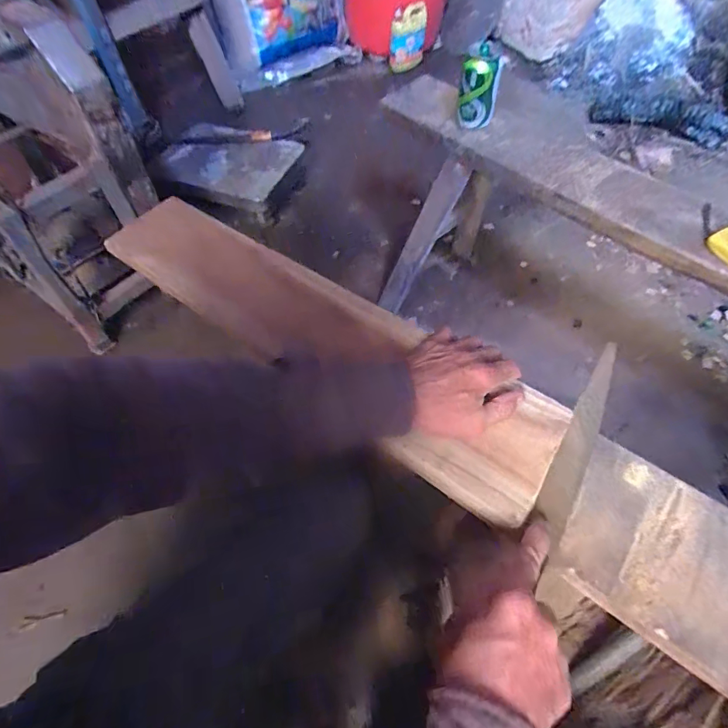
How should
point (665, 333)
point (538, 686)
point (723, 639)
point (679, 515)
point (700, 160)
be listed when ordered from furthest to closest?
point (700, 160) > point (665, 333) > point (679, 515) > point (723, 639) > point (538, 686)

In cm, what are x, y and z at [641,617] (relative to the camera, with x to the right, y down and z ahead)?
(23.4, 21.4, 36.5)

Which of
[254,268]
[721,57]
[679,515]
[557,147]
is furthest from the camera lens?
[721,57]

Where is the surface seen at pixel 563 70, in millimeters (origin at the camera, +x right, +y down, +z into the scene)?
(843, -1241, 1832)

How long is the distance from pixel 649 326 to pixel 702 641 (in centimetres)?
92.9

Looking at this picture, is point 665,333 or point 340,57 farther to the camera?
point 340,57

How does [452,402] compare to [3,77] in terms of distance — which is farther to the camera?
[3,77]

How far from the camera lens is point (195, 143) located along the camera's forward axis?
4.635 feet

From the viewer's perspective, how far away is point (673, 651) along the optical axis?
355mm

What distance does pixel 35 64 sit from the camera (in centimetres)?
78.1

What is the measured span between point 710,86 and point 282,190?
5.858ft

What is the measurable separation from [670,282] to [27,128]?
1.58 m

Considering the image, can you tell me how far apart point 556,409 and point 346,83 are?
84.01 inches

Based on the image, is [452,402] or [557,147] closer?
[452,402]

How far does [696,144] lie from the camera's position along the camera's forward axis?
153.8cm

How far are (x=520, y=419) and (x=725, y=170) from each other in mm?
1669

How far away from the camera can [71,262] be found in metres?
1.08

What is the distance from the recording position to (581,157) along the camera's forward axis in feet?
2.43

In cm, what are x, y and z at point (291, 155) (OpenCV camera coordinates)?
(-23.9, -68.5, 142.2)

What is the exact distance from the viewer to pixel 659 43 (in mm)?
1744

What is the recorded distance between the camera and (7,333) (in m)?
1.03

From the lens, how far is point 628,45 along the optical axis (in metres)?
1.77

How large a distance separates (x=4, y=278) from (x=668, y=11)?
2481 mm
